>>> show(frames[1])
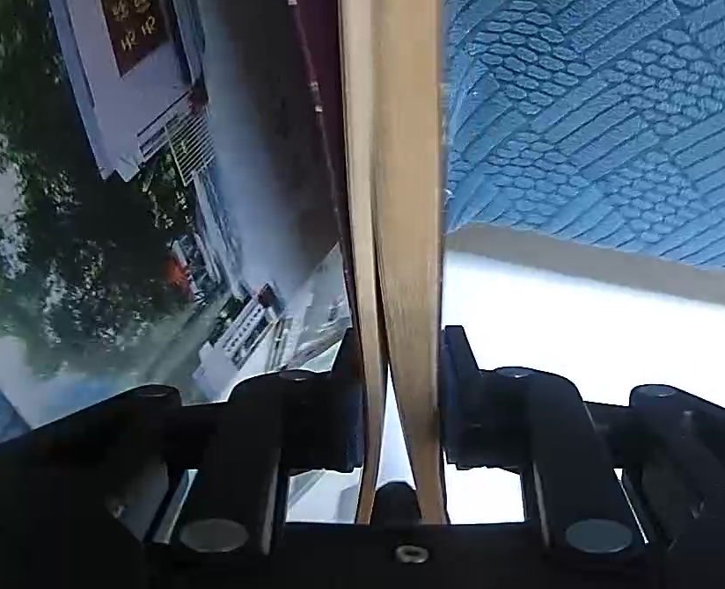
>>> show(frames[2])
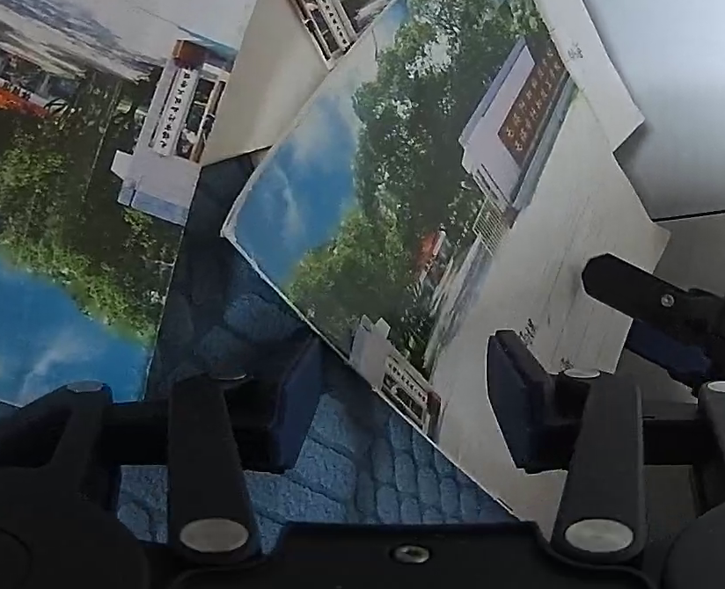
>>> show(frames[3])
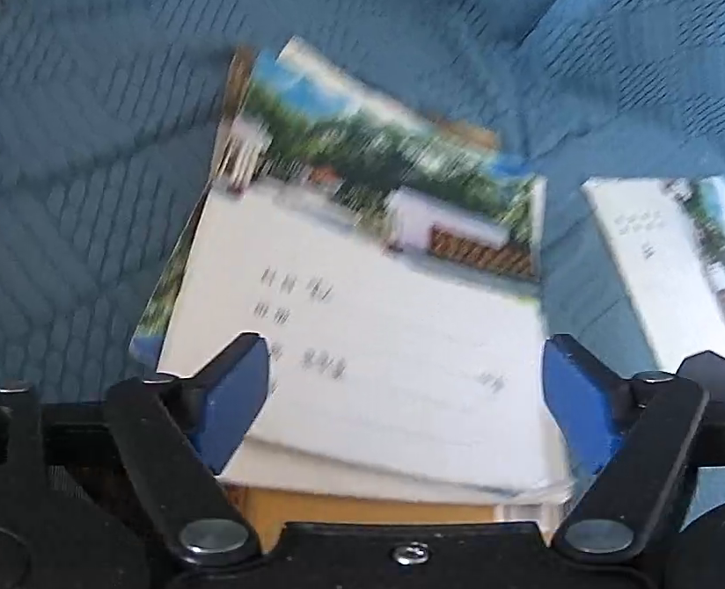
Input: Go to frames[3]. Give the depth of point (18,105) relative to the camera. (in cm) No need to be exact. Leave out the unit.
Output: 30
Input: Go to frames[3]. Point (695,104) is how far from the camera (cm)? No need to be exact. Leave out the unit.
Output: 52
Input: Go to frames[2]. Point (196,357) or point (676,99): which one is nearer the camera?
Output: point (196,357)
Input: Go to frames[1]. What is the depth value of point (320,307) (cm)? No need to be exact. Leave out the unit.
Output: 25
